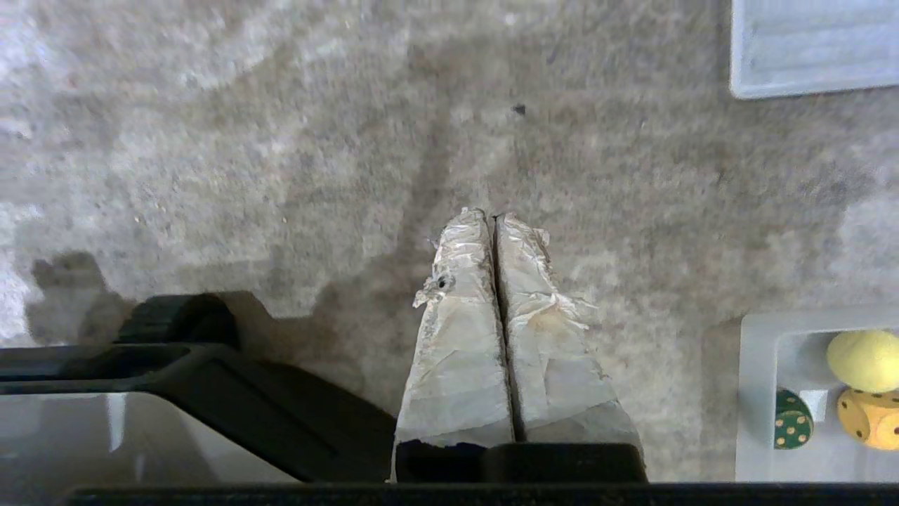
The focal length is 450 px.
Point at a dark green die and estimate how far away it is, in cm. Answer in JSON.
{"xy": [793, 419], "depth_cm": 46.7}
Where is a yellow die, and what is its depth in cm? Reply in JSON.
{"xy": [870, 418], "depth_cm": 46.6}
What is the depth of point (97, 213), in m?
0.528
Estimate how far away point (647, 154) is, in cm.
46.9
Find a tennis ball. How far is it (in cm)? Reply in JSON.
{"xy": [866, 360], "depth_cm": 45.0}
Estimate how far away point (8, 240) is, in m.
0.545
